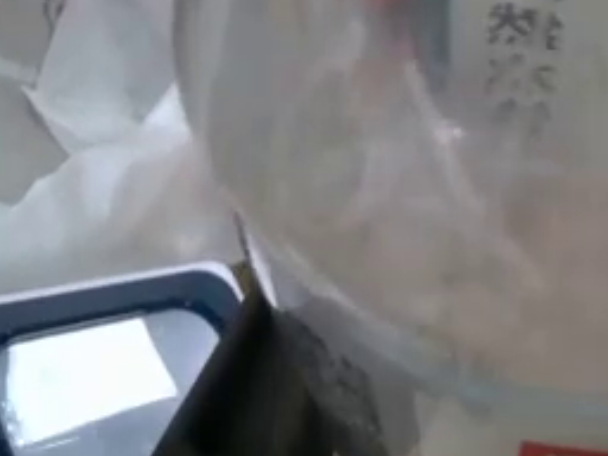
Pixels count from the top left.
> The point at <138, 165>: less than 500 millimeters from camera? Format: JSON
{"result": true}
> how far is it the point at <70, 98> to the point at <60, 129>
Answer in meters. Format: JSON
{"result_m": 0.018}
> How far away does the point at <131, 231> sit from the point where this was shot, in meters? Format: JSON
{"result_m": 0.285}
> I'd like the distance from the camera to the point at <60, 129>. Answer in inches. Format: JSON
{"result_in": 13.4}
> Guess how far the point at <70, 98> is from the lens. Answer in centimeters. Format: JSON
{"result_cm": 35.2}
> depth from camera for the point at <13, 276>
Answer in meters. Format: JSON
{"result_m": 0.250}
